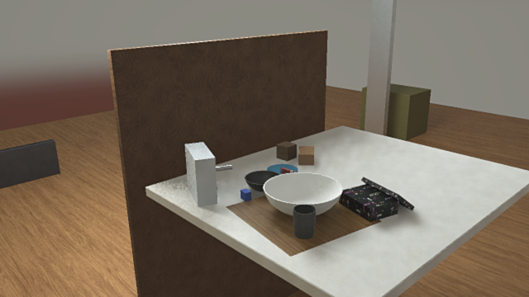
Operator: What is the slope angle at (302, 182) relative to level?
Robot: ~58°
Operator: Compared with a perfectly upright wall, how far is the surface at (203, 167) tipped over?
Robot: ~0°
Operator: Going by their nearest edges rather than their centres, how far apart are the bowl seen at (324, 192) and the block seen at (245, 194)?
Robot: ~5.2 cm
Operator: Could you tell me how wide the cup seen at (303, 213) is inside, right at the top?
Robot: ~4.7 cm
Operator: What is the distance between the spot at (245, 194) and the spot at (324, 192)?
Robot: ~20.7 cm
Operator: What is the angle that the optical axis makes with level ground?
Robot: ~19°
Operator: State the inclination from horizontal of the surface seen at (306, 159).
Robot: ~90°
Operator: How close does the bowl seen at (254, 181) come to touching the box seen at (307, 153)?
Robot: ~16.1 cm
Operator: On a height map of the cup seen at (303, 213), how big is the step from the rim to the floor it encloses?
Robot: ~6.1 cm
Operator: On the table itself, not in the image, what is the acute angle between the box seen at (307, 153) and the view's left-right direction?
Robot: ~84°
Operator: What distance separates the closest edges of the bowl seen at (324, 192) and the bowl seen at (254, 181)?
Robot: ~2.2 cm
